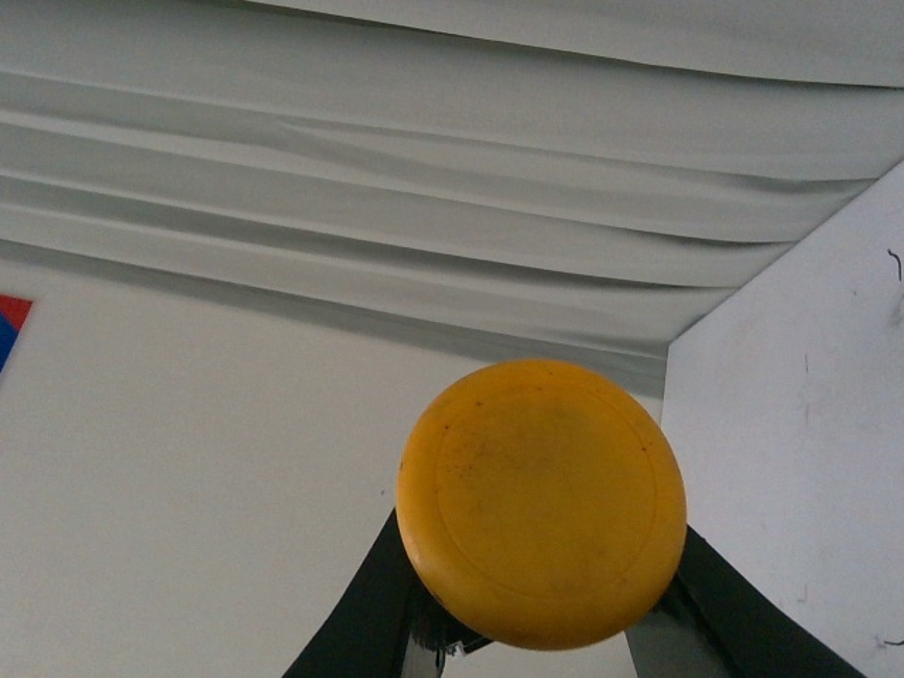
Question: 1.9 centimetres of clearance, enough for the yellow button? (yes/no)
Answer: No

